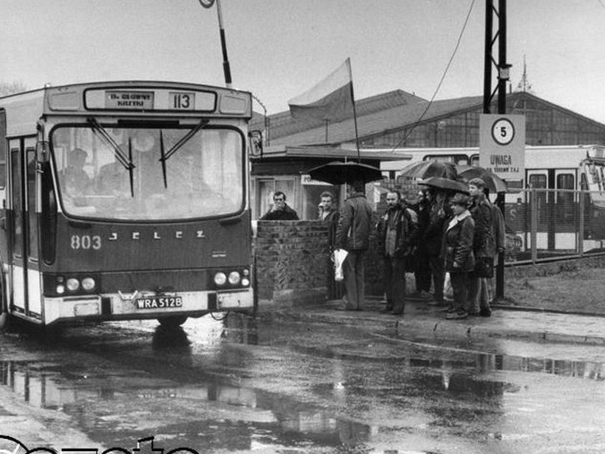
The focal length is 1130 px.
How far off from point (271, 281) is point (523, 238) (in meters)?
7.15

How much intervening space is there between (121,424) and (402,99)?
66.0 m

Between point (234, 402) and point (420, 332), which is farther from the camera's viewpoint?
point (420, 332)

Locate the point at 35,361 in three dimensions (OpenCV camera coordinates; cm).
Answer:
(-284, 143, 1210)

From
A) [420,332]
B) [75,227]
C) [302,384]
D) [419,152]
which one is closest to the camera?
[302,384]

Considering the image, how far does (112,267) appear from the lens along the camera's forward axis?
12.8 m

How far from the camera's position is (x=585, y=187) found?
26830mm

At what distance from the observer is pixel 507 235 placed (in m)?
22.3

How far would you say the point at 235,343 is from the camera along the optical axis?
1378 centimetres

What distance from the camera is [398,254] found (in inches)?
632

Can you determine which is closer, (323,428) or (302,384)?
(323,428)

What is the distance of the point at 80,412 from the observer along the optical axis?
9.19m

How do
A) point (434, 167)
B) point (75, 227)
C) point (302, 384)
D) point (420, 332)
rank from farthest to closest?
point (434, 167), point (420, 332), point (75, 227), point (302, 384)

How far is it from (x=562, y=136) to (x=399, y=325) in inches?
1797

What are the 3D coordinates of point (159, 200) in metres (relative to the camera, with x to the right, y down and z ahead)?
(-1.63, -0.31, 12.98)

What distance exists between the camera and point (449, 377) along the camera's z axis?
11238 millimetres

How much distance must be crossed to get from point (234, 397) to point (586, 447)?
10.6 feet

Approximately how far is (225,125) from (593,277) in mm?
11150

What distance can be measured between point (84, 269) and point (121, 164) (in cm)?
125

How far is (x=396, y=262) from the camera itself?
1619 centimetres

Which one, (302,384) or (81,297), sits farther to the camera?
(81,297)

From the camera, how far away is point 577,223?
930 inches

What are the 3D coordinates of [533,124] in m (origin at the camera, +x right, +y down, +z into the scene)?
(11.93, -5.26, 58.16)
